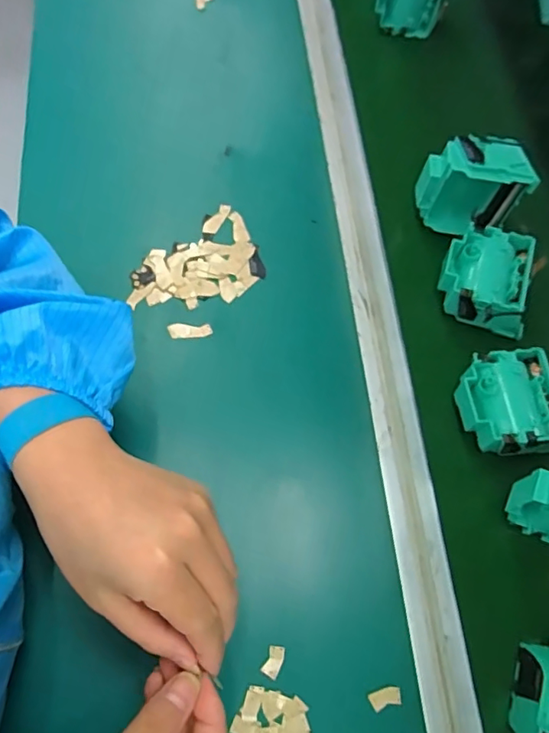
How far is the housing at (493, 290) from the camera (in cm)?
44.3
